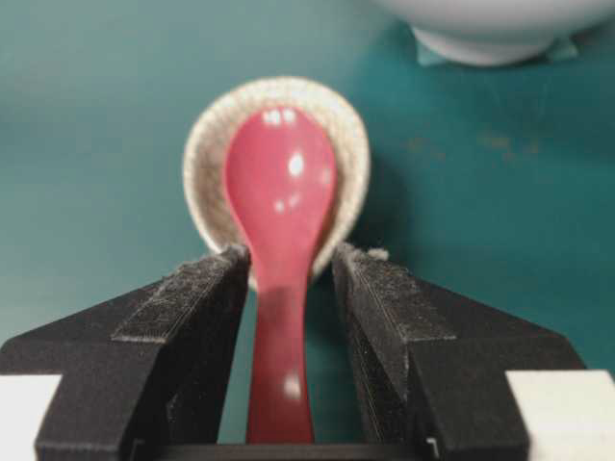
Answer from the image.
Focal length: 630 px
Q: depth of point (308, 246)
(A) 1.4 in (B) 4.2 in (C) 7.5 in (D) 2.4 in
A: C
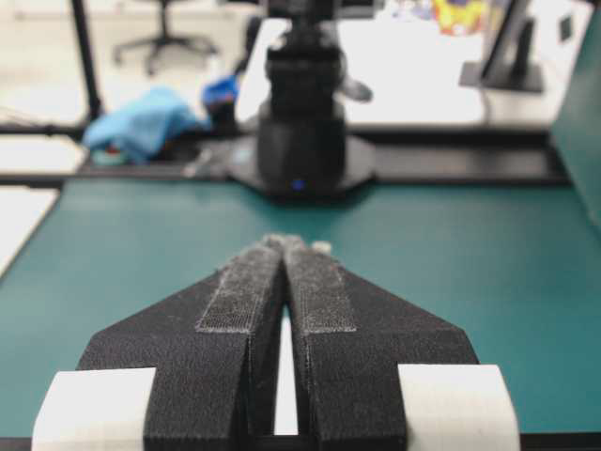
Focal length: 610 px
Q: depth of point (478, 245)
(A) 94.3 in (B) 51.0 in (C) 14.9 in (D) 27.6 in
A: D
